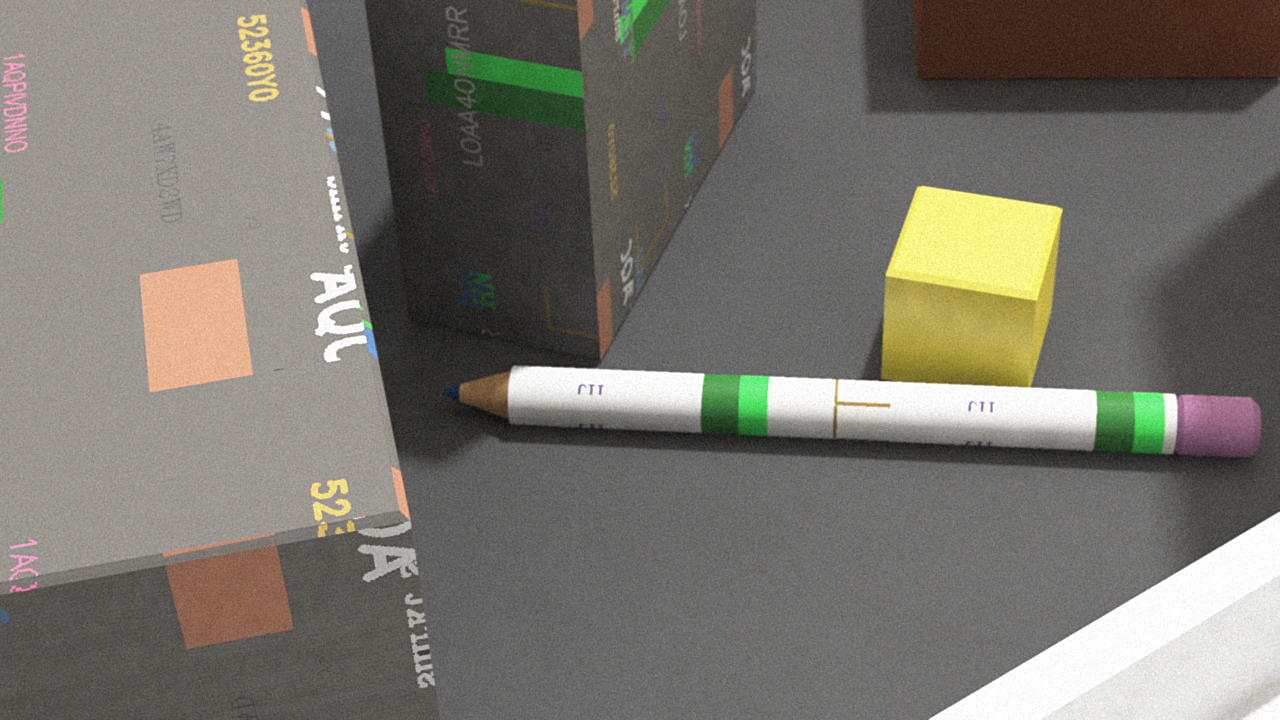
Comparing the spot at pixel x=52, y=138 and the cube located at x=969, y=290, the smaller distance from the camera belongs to the spot at pixel x=52, y=138.
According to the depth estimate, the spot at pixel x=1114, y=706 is 25cm from the camera.
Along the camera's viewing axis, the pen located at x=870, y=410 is 31cm out.
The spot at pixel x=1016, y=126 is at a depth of 37cm.
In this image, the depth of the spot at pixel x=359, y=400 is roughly 22cm.
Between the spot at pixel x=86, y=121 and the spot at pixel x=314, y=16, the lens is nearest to the spot at pixel x=86, y=121.
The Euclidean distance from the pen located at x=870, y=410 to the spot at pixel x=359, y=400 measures 11cm.
